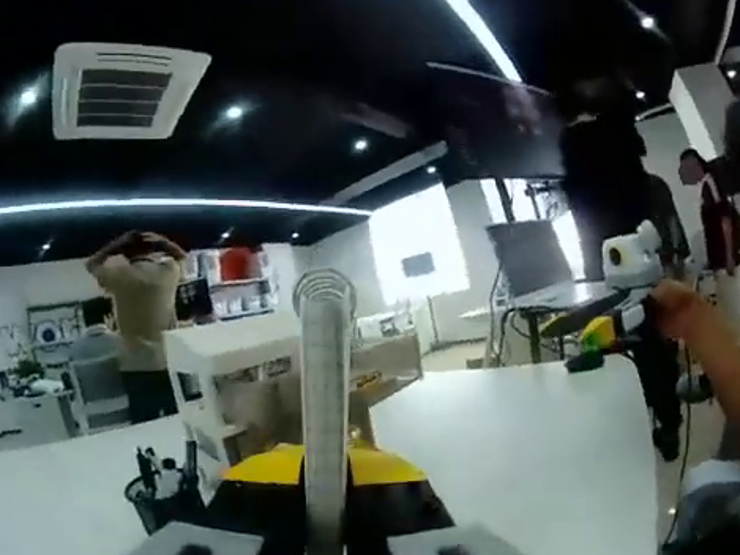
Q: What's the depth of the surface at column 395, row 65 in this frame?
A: 254 centimetres
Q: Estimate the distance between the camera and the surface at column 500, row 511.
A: 27 centimetres
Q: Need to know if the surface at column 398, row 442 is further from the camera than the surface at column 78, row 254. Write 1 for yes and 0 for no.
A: 0
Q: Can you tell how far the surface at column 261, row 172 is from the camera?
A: 390 centimetres
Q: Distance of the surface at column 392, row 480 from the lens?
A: 8 centimetres
